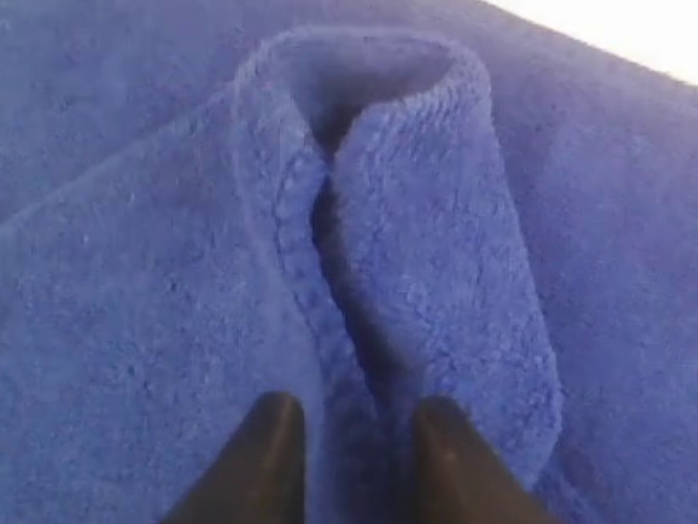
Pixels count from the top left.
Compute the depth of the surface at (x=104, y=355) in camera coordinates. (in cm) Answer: Looks like 17.1 cm.
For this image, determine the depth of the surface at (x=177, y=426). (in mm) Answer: The depth is 168 mm.
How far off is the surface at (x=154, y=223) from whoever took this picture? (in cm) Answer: I'd say 17.5 cm.
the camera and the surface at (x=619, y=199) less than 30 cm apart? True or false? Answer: true
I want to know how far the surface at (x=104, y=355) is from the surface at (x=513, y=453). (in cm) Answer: 8.3 cm or so.
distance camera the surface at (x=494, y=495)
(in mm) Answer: Depth: 89 mm.
